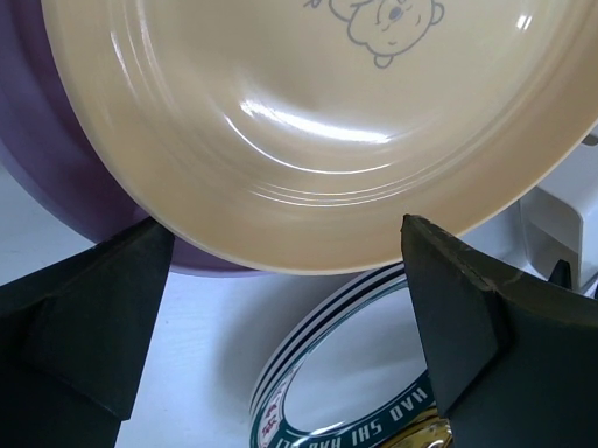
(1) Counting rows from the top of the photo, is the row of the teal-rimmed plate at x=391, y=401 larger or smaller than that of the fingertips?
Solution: larger
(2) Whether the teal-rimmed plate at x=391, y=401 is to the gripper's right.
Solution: yes
